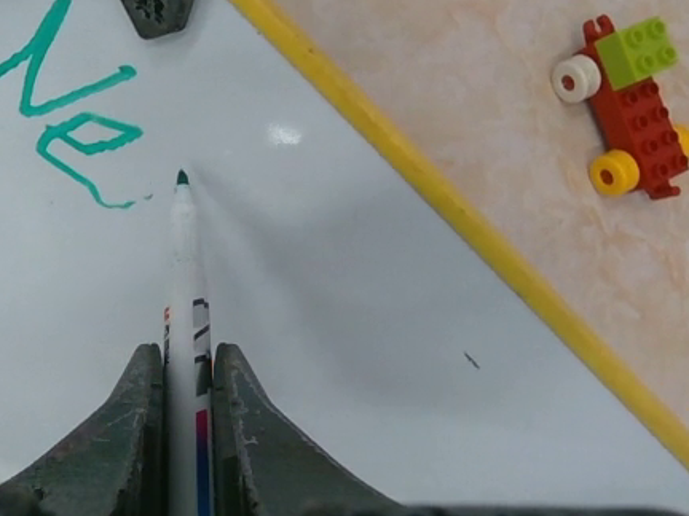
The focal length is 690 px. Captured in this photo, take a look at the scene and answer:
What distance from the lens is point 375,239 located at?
0.183 meters

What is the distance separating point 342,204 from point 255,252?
3.0cm

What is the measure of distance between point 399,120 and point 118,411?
0.362 metres

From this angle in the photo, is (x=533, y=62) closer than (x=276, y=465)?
No

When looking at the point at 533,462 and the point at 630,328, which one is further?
the point at 630,328

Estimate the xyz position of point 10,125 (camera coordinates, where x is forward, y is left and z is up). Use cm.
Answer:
(19.1, 9.9, 4.0)

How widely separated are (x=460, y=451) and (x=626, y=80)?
1.033 feet

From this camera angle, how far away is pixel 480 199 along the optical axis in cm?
45.0

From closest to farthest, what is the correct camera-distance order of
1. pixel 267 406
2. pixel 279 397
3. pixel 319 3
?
pixel 267 406 → pixel 279 397 → pixel 319 3

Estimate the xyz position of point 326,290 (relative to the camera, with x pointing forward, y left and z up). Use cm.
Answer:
(19.4, 0.6, -0.9)

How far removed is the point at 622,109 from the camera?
459mm

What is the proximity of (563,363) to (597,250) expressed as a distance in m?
0.311

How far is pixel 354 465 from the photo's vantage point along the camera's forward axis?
225mm

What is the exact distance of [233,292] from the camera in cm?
20.2

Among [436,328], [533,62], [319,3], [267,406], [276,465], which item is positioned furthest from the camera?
[533,62]

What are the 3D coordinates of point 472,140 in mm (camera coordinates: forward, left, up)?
(451, -77, 73)

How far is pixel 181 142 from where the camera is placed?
7.13 inches

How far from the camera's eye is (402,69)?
437 mm

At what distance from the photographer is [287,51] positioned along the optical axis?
0.163 m

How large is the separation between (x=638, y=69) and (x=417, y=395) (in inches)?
12.43

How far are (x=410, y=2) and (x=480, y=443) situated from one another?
1.037ft

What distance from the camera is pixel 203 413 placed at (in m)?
0.096
